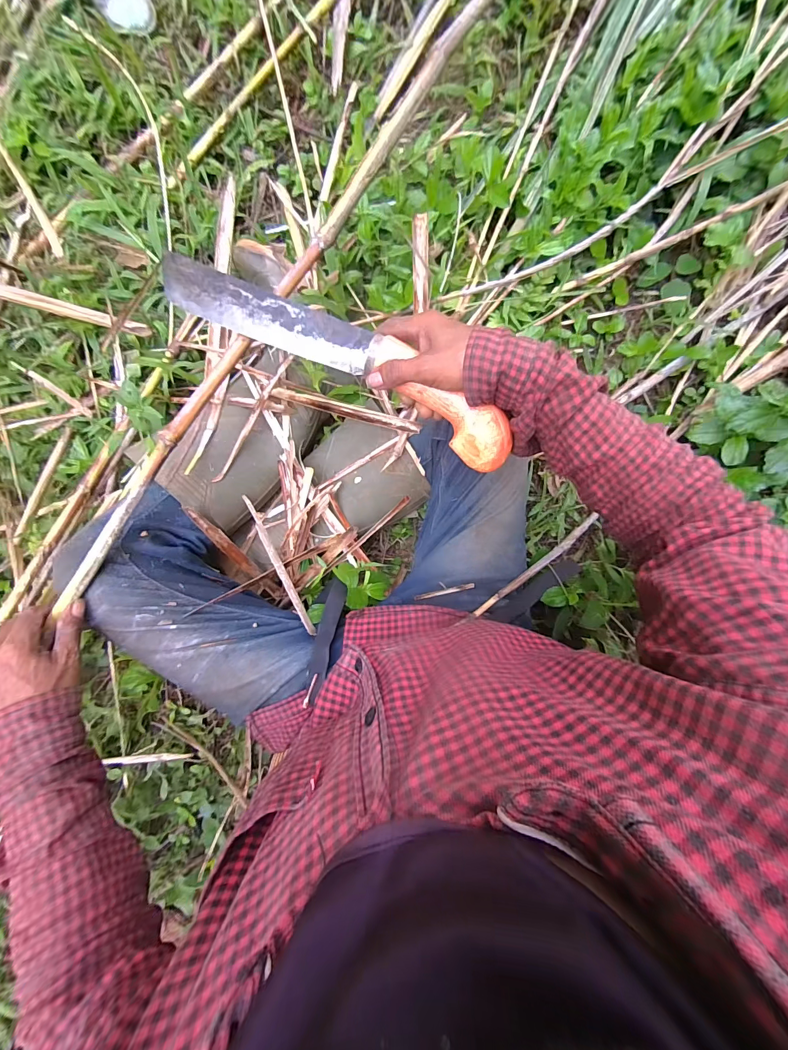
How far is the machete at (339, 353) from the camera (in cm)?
36.0
